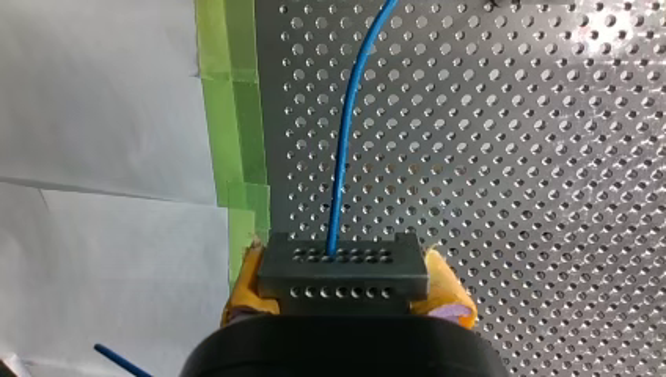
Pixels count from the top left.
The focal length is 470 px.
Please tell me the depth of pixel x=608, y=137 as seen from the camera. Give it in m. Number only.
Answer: 0.390
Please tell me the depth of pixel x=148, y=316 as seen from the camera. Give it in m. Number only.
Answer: 0.522
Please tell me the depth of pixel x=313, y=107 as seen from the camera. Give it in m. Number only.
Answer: 0.407
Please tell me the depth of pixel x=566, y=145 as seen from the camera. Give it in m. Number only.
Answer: 0.396
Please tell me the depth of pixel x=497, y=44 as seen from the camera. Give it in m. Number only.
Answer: 0.375
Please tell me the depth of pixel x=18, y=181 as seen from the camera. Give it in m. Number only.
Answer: 0.477
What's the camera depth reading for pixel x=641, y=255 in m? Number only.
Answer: 0.424
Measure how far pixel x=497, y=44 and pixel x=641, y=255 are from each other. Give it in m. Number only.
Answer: 0.230
